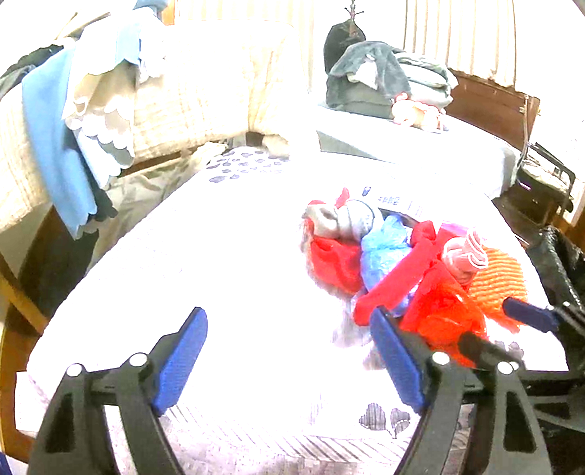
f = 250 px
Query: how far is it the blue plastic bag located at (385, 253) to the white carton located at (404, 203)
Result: Looks like 5.8 cm.
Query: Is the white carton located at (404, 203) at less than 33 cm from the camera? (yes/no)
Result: yes
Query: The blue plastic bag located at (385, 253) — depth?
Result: That's 18.2 cm.
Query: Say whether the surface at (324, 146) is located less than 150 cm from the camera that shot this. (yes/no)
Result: yes
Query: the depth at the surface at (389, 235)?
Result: It's roughly 19.5 cm from the lens.
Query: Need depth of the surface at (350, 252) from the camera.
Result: Roughly 21.5 cm from the viewpoint.
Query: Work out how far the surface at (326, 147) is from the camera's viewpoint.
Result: It's 94.8 cm away.
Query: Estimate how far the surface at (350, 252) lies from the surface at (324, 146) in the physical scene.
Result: Looks like 84.4 cm.
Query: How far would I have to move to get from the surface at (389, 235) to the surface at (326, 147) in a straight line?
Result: They're about 83.7 cm apart.
